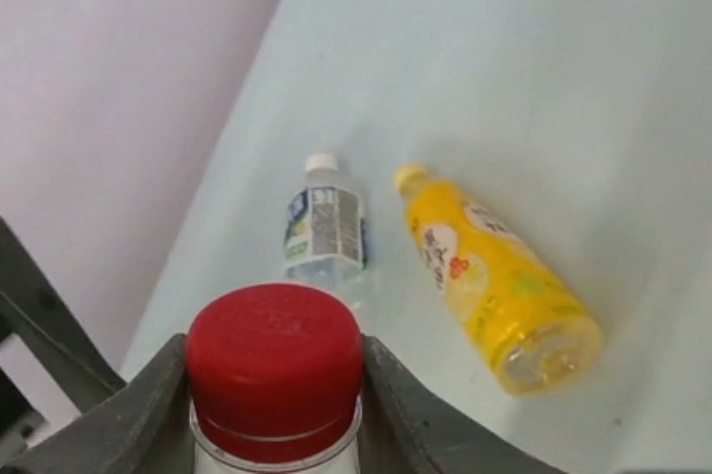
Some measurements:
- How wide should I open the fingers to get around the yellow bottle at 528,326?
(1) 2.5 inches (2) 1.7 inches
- (1)
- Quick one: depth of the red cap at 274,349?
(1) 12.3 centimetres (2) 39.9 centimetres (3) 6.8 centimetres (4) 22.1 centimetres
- (1)
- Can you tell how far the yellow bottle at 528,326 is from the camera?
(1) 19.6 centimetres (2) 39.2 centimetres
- (2)
